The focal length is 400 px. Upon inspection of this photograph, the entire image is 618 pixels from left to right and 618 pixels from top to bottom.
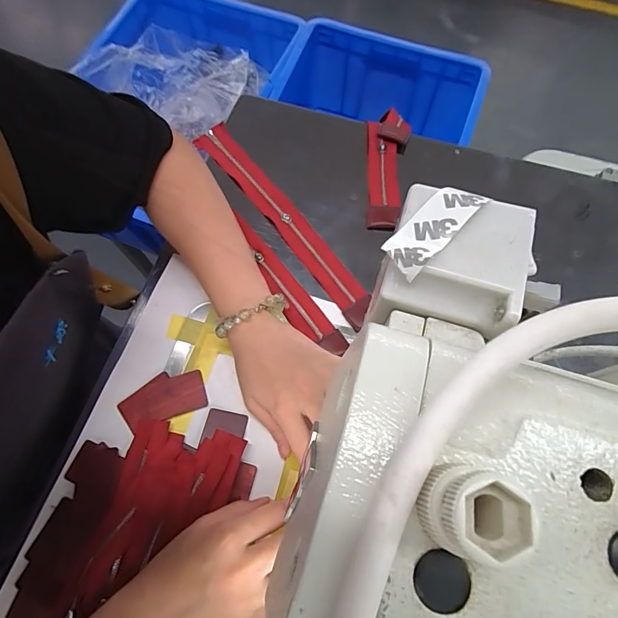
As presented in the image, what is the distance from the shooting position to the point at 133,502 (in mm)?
321

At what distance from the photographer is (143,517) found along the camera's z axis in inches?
12.47

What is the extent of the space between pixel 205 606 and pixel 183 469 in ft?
0.34

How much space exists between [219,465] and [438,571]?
27.5 centimetres

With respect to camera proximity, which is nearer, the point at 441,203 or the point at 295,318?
the point at 441,203

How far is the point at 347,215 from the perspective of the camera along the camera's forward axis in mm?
432

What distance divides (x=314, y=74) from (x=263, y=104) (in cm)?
50.5

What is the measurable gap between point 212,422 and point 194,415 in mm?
19

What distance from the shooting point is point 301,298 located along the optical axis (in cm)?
39.8

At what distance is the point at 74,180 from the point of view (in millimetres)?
310

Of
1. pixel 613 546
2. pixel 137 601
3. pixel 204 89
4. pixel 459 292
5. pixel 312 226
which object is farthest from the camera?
pixel 204 89

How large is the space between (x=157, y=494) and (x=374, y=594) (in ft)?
0.95

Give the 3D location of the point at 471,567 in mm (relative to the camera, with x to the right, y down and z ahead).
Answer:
(37, 59, 89)

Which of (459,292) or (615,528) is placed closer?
(615,528)

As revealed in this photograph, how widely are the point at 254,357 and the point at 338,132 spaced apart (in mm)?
301

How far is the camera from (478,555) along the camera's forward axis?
0.07 meters

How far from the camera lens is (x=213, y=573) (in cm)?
25.7

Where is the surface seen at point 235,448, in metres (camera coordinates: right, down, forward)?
(-0.063, 0.119, 0.339)

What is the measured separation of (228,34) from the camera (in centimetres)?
89.9

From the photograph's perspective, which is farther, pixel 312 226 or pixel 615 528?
pixel 312 226

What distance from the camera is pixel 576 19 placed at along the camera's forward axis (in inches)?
66.76

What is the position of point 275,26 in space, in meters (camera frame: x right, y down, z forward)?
(-0.068, -0.578, 0.840)

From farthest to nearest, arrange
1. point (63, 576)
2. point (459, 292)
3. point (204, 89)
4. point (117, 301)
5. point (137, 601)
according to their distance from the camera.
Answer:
1. point (204, 89)
2. point (117, 301)
3. point (63, 576)
4. point (137, 601)
5. point (459, 292)
